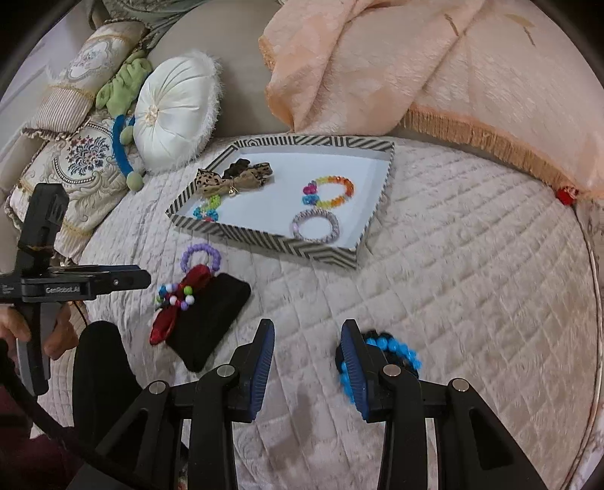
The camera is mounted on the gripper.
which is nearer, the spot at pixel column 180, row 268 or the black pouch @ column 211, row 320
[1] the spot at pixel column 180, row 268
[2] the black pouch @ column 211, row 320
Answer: [2]
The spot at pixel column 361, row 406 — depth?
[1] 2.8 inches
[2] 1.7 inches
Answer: [1]
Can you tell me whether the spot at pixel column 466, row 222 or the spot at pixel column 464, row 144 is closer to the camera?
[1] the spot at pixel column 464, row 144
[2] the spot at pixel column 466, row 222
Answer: [2]
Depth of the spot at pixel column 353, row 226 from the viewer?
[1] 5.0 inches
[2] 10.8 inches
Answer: [2]
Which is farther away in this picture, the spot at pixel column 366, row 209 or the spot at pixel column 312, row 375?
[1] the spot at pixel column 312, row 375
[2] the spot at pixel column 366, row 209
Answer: [2]
